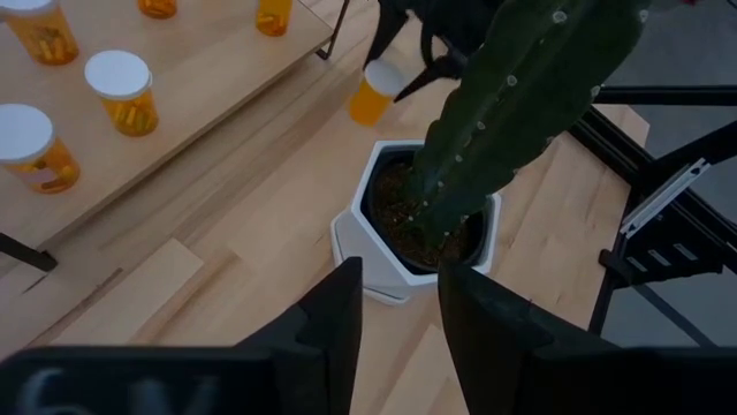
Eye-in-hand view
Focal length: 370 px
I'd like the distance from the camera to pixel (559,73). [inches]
Its depth is about 6.6 inches.
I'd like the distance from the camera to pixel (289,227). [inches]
Its depth is about 16.4 inches.
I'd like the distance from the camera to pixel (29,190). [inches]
Its depth is about 12.1 inches.
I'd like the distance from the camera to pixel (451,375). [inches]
Its depth is about 16.5 inches.
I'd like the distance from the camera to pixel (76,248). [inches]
Its depth is about 13.3 inches.
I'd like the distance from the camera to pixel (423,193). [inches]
Its depth is about 11.2 inches.
